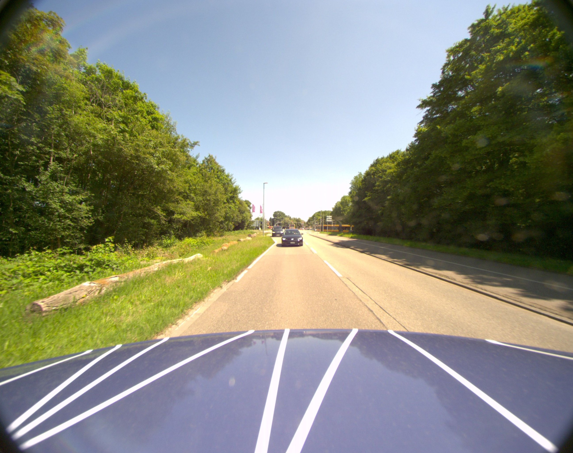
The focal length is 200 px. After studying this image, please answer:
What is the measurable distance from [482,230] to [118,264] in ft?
71.4

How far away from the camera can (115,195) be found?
11475mm

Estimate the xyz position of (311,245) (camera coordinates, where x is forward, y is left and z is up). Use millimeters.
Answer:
(17753, -2127, -1450)

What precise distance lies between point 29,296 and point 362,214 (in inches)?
1882

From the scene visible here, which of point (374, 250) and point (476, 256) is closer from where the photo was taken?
point (476, 256)

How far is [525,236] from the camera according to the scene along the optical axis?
12131 millimetres

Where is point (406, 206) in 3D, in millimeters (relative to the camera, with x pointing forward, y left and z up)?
(22648, -13387, 2533)

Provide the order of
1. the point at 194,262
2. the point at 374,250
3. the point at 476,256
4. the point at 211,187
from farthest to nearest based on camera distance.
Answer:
the point at 211,187 > the point at 374,250 > the point at 476,256 > the point at 194,262

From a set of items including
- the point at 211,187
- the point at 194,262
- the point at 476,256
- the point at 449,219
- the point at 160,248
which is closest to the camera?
the point at 194,262

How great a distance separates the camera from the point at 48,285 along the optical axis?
4624 mm

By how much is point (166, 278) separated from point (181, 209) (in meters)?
12.0

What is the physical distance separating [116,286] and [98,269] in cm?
163

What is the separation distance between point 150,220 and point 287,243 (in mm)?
10802

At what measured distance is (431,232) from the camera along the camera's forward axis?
2144cm

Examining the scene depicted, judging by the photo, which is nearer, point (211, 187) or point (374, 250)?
point (374, 250)

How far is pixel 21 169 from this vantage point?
995 cm

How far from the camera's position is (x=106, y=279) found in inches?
187

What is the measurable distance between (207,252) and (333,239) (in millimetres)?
18329

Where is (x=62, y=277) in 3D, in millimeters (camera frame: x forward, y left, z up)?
(5289, 5905, -1280)

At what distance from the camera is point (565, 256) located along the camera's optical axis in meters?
10.4

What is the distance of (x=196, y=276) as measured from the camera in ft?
19.4

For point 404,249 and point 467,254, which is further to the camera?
point 404,249

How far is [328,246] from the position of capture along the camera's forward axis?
17.6 meters
